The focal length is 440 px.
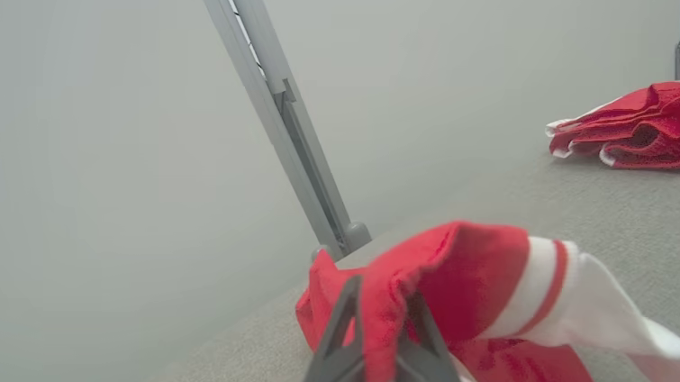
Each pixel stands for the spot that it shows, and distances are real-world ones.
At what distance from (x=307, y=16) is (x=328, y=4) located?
3.6cm

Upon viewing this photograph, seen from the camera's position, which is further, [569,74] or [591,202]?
[569,74]

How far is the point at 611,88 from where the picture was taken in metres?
0.961

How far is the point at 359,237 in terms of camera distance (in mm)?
783

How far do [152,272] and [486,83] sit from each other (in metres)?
0.648

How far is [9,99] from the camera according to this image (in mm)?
552

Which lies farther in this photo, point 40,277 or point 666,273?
point 40,277

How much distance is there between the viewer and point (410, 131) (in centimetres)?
78.7

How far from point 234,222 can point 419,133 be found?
0.350m

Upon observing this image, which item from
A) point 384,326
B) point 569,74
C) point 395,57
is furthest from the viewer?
point 569,74

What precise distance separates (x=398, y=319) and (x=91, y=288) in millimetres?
649

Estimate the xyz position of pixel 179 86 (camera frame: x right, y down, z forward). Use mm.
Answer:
(-205, -133, 623)

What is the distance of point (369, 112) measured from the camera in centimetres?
74.9

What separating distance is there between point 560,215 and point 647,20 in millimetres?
889

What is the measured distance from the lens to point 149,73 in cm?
60.6

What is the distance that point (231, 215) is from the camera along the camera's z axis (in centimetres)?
68.1

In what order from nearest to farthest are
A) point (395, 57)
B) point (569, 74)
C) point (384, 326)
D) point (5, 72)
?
1. point (384, 326)
2. point (5, 72)
3. point (395, 57)
4. point (569, 74)

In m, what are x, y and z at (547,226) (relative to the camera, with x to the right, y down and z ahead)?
(0.165, 0.027, 0.338)

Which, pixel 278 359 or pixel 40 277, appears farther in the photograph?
pixel 40 277

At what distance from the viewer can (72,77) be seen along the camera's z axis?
0.574m

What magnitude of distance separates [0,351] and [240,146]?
16.33 inches

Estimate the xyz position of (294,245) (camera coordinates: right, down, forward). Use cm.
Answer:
(-7.2, 9.0, 73.3)

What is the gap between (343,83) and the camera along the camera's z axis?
2.368 ft
